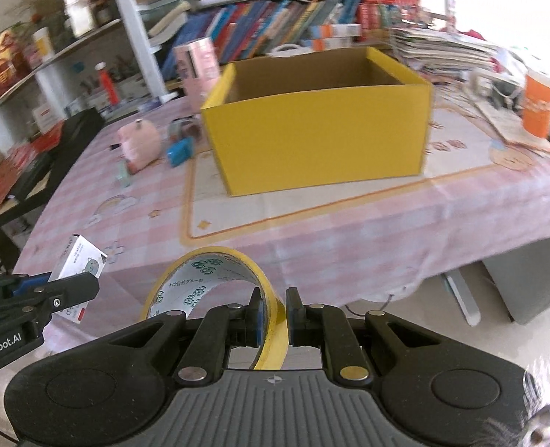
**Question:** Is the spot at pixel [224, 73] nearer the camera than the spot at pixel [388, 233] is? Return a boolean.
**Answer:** False

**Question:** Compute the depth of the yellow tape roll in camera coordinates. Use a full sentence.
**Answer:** The range from the camera to the yellow tape roll is 0.163m.

